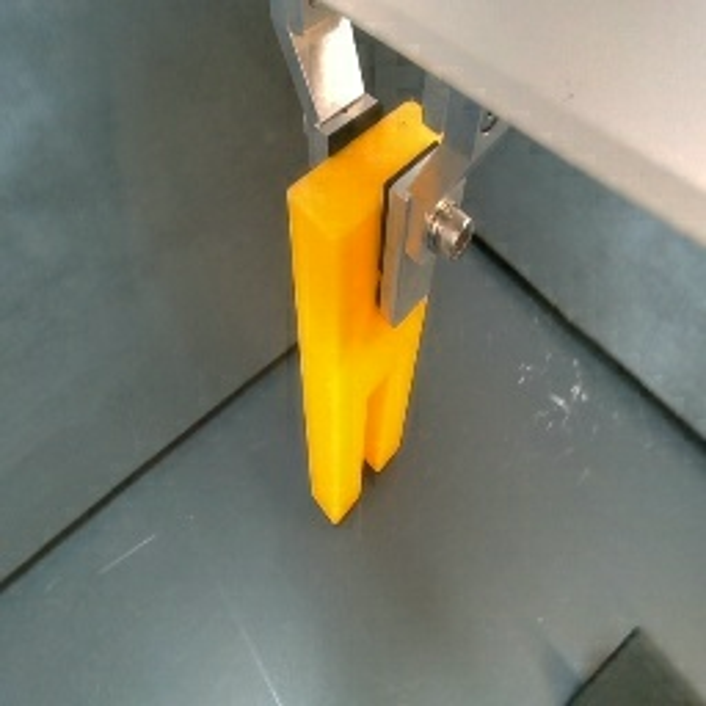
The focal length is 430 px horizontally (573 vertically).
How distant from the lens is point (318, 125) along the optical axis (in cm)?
13.1

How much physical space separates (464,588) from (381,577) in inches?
1.70

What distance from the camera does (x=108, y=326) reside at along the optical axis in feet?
0.756

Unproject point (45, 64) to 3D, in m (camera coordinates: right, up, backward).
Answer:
(-0.146, 0.107, -0.209)

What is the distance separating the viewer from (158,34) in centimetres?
23.2

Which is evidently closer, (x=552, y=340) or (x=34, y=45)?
(x=34, y=45)

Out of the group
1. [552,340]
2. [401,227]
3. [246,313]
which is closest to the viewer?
[401,227]

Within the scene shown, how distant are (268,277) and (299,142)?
6.8 cm

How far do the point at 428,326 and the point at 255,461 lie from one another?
5.35 inches

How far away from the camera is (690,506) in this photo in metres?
0.245

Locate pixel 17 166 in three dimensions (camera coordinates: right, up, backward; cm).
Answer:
(-15.8, 6.9, -20.6)

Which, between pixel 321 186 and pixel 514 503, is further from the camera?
pixel 514 503

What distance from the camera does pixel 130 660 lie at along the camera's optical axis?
0.207m

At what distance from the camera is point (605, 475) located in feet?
0.829

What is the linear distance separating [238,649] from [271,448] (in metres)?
0.083

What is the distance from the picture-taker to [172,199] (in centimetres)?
24.1

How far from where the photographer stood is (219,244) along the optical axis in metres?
0.256

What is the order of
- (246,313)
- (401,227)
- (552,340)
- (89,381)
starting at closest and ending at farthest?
(401,227) → (89,381) → (246,313) → (552,340)

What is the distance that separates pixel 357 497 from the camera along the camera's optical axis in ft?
0.776

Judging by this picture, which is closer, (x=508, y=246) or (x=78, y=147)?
(x=78, y=147)

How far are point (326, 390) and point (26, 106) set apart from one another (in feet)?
0.601

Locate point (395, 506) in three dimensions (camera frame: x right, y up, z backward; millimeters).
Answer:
(29, -63, -243)

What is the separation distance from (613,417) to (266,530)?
0.219 m
